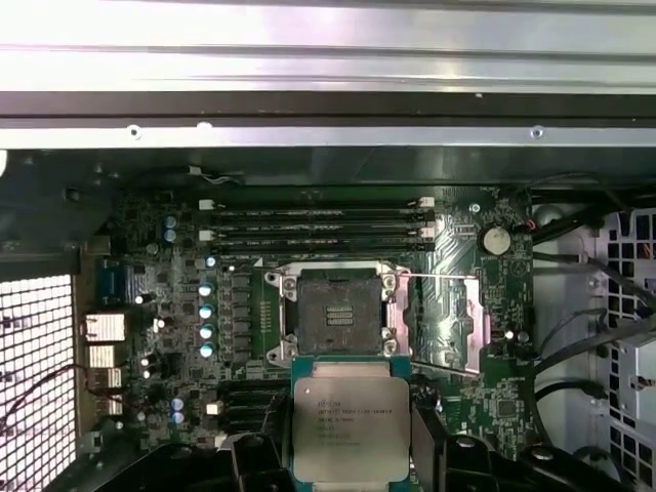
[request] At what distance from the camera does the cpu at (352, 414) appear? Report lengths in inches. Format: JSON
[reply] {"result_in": 5.9}
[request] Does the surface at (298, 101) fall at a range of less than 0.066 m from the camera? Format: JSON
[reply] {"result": false}
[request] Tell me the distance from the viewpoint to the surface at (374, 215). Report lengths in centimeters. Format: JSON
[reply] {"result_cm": 28.8}
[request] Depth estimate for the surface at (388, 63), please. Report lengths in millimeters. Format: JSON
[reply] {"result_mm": 309}
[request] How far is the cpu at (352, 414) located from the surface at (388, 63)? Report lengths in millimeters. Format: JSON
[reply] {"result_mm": 263}
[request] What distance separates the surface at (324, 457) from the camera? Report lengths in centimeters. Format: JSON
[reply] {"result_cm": 14.9}
